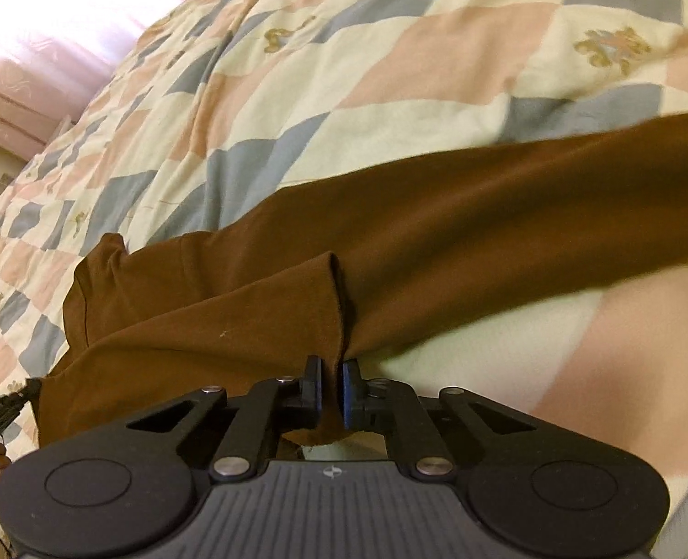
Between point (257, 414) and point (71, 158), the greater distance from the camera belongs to point (71, 158).
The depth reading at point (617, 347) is 113 mm.
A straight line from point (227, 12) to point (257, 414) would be 624 mm long.
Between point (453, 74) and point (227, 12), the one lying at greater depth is point (227, 12).
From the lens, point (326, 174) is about 224 mm away.
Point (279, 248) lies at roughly 211 mm from the camera.
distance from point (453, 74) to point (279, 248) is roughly 179 mm
